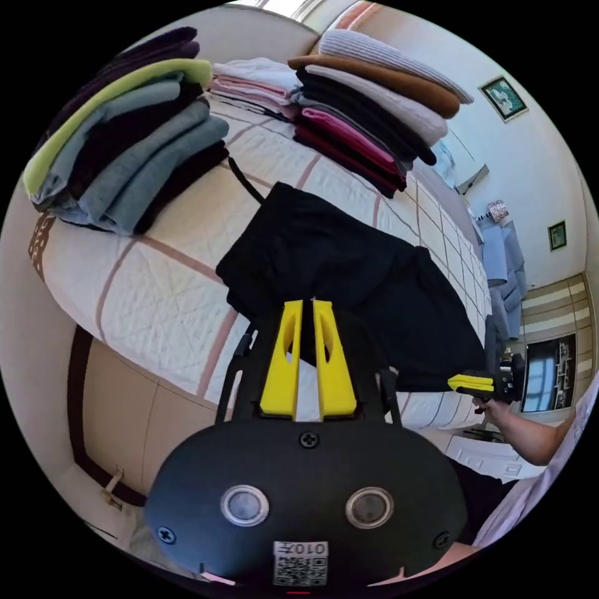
<question>When you look at this photo, can you tell me which of the two, the spot at <219, 224> or the spot at <170, 260>, is positioned farther away from the camera that took it?</question>
<answer>the spot at <219, 224></answer>
<question>When you look at this photo, can you tell me which of the two, the spot at <255, 283> or the spot at <314, 209>, is positioned farther away from the camera that took it?</question>
<answer>the spot at <314, 209></answer>
<question>When you look at this photo, can you tell me which of the two, the spot at <213, 169> or the spot at <437, 258>, is positioned farther away from the camera that took it?</question>
<answer>the spot at <437, 258></answer>
<question>Between the spot at <314, 209> and the spot at <437, 258>, what's the distance?</question>
<answer>492 millimetres</answer>
<question>Report the point-to-point distance between the spot at <219, 224> and the spot at <170, 260>.</question>
<answer>93 millimetres</answer>
